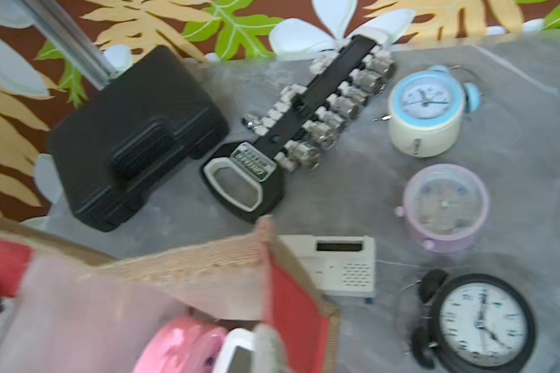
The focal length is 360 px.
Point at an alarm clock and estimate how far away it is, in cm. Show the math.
Location: (431, 99)
Edge pixels: (393, 88), (459, 132)
Span in pixels = sqrt((459 - 393)^2 + (132 - 88)^2) = 79 px
Actual span ≈ 8.8 cm
Depth = focal length * actual span / span in pixels = 360 * 8.8 / 79 = 40.1 cm
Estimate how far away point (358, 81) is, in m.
0.48
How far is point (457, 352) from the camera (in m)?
0.31
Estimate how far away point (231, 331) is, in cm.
34.1
